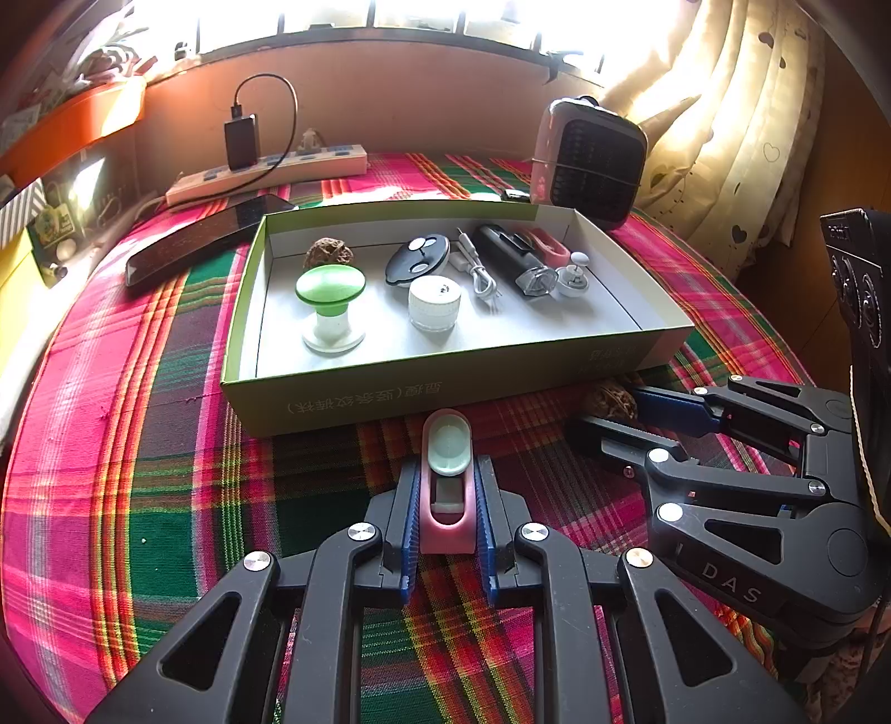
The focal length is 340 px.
### If they were matching objects, which would take up more pixels in this wrist-camera shot, the phone or the pink clip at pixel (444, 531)?
the pink clip

### Using only one horizontal arrow key, which one, right or left, walks a crosshair from the phone onto the white cap at pixel (434, 297)?
right

### If the arm was aimed at the pink clip but stopped at the phone, on which side of its target did it miss, right or left?
left

### Suppose we store range-from-camera for the pink clip and the phone. Which gets the maximum of the two ranges, the pink clip or the phone?
the phone

### Sweeping a ruler's edge bottom-to-top across the picture, which object does it meet first, the phone or the pink clip?
the pink clip

